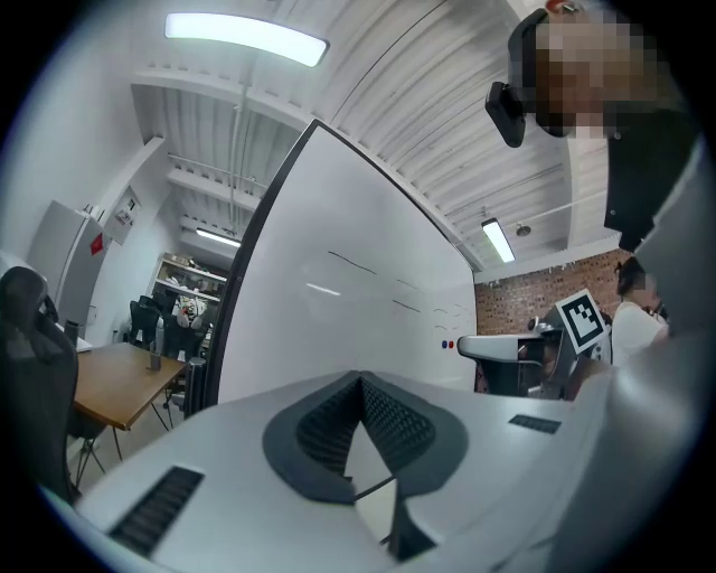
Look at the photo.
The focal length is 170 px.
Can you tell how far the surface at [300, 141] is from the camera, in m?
approx. 0.306 metres
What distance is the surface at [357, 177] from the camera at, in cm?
approx. 40.9 centimetres
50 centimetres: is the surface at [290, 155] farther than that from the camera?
nope
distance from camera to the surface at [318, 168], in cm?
approx. 32.7 centimetres
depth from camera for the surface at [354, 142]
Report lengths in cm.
approx. 137.7 centimetres
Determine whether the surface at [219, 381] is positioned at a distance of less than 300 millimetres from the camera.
yep
